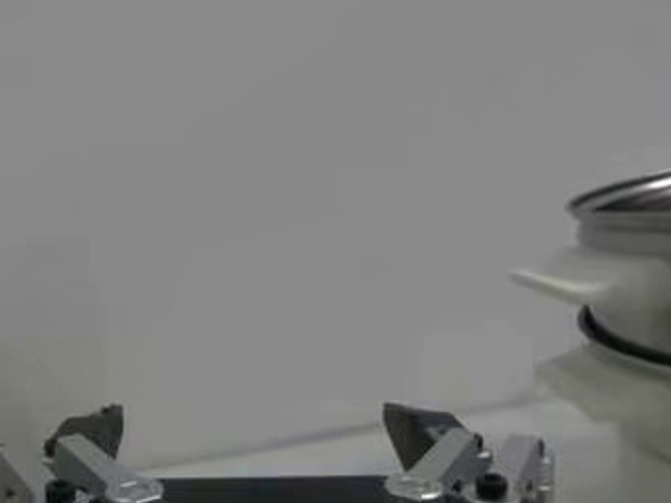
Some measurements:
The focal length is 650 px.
- direct distance the surface at (341, 244)–the surface at (450, 129): 154 millimetres
- measured distance the surface at (22, 165) to the surface at (390, 98): 378 millimetres
- the surface at (602, 296) → the surface at (169, 260) length: 436 millimetres
- depth difference (the surface at (450, 129) farther than the surface at (602, 296)): 334 millimetres
- the surface at (169, 260) camera range: 653 millimetres
- the surface at (22, 165) observed depth: 626 millimetres
